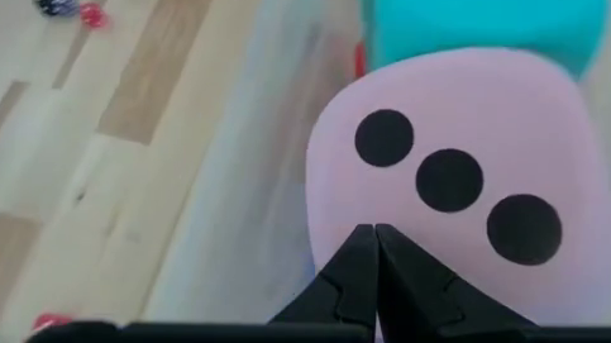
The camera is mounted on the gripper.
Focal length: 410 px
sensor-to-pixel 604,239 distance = 0.098 m
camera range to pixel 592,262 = 0.098 m
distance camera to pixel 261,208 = 0.283 m
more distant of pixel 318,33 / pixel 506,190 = Pixel 318,33
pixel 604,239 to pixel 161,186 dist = 0.266 m
